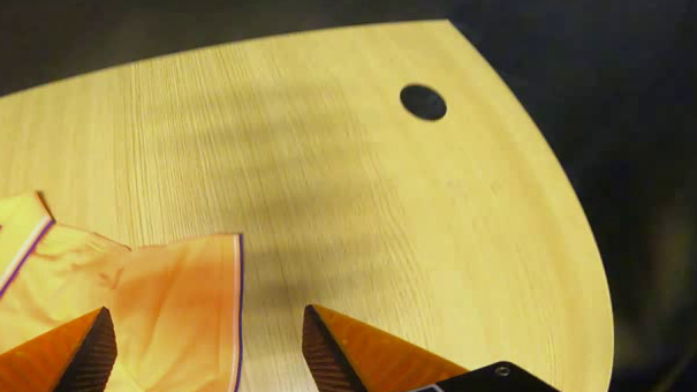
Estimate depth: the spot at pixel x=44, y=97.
Looks like 29.9 cm.
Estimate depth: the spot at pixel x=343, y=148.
Looks like 33.0 cm.
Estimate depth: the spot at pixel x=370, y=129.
Looks like 34.5 cm.
